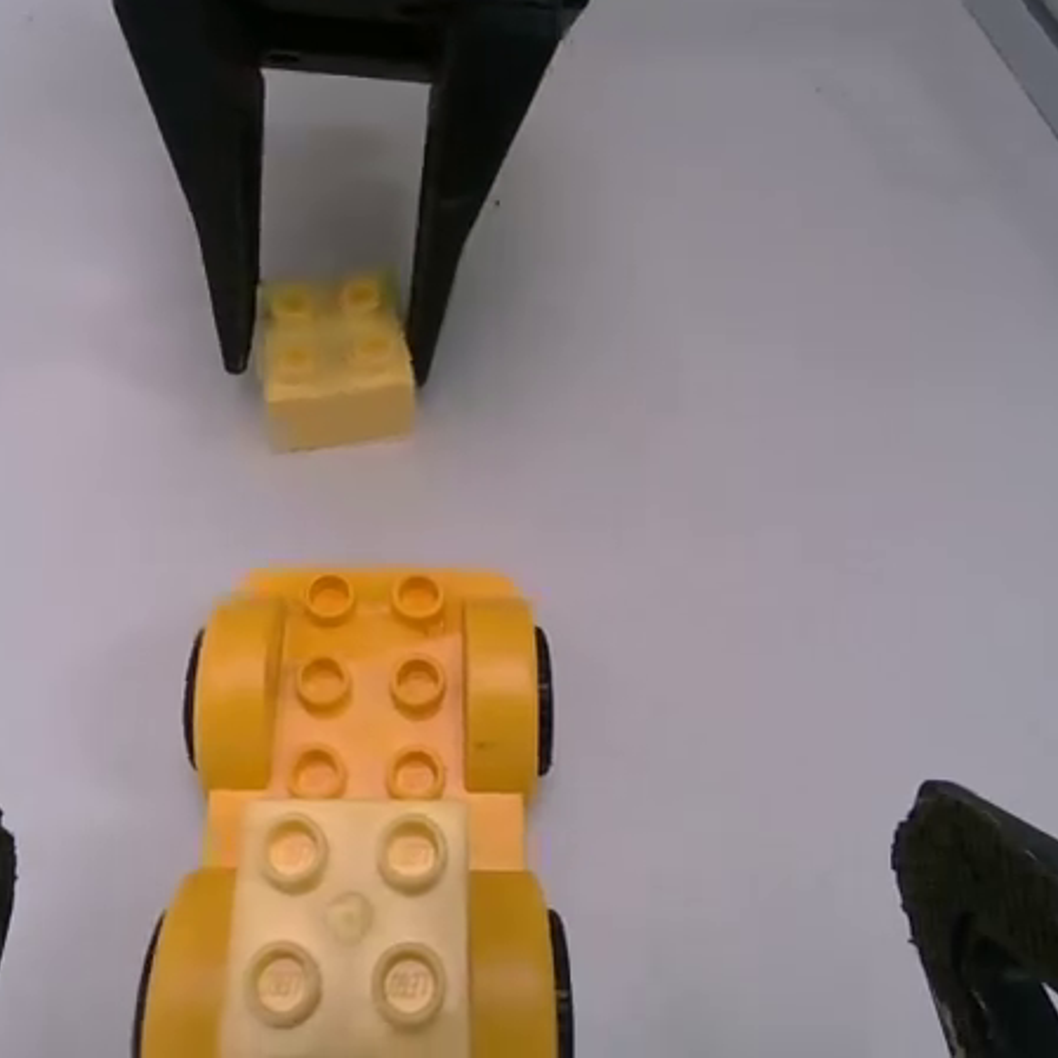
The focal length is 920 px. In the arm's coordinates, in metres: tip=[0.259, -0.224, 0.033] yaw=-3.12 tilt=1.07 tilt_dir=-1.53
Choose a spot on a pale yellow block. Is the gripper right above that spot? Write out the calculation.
Pale yellow block: at (345, 943)
Where the gripper would land: (458, 905)
Gap right in the picture: about -0.015 m
Gap up in the picture: about -0.005 m
Picture right, in the arm's axes = (cos(yaw), sin(yaw)) = (cos(-3.12), sin(-3.12)) = (-1.000, -0.022)
Picture up, in the arm's axes = (-sin(yaw), cos(yaw)) = (0.022, -1.000)
Move = gap right * picture right + gap up * picture up = -0.015 * (-1.000, -0.022) + (-0.005) * (0.022, -1.000) = (0.015, 0.005) m
Goal = tip + move = (0.259, -0.224) + (0.015, 0.005) = (0.274, -0.219) m
Length of the move = sqrt(0.015^2 + 0.005^2) = 0.016 m
Lined up (within 0.02 m)? 0.016 < 0.02, so yes
